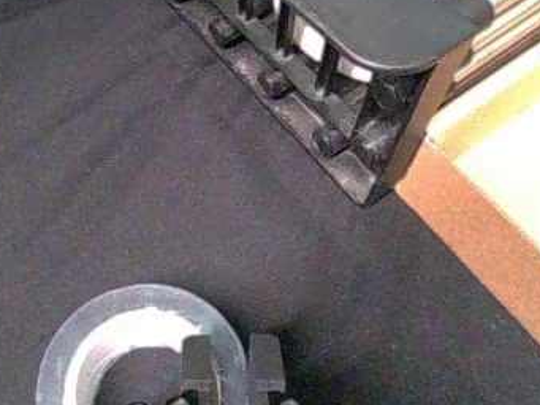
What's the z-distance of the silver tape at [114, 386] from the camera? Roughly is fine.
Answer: Around 19 centimeters.
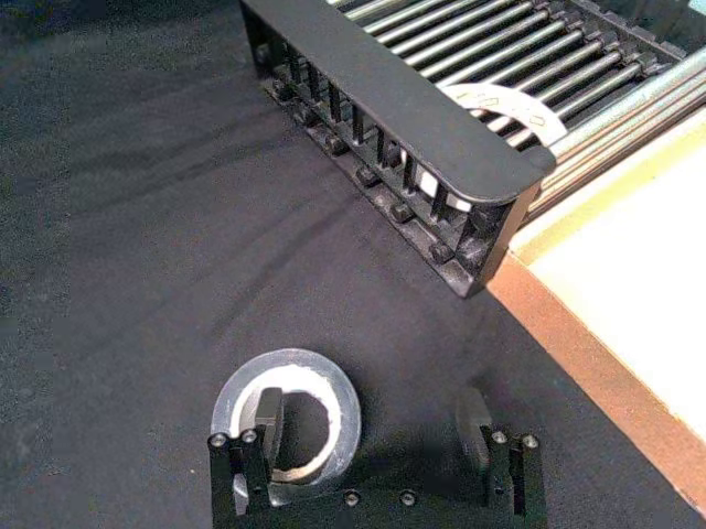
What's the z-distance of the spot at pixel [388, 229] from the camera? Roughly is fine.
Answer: Around 24 centimeters.
